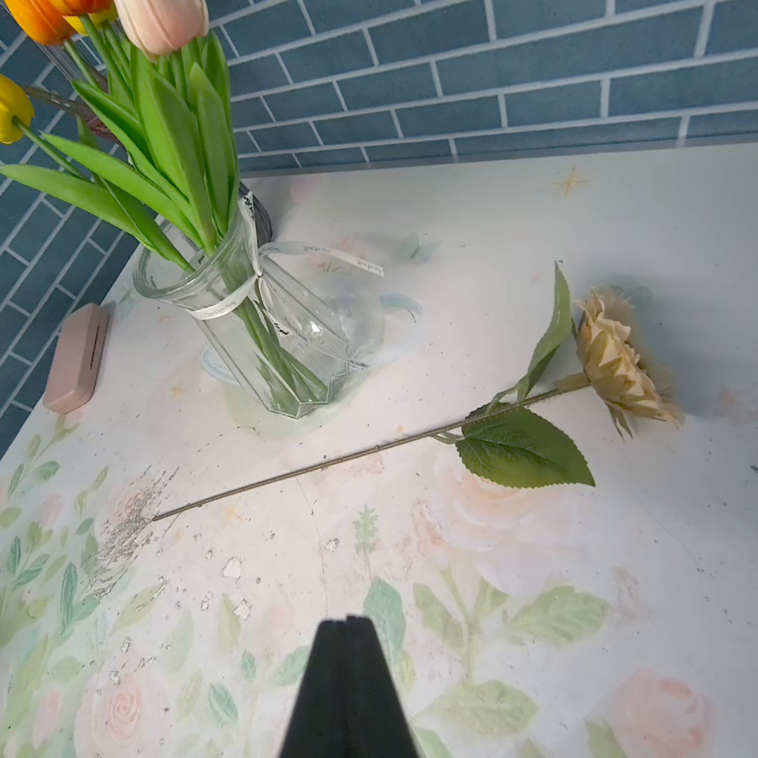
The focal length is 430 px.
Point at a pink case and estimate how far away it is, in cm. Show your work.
Position in the image: (83, 333)
Opposite edges: (63, 413), (92, 304)
Span in pixels = √((92 - 63)² + (413 - 304)²) = 113 px
Actual span ≈ 16.0 cm
Depth = focal length × actual span / span in pixels = 430 × 16.0 / 113 = 60.9 cm
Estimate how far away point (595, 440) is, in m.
0.299
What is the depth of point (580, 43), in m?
0.358
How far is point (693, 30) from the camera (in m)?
0.320
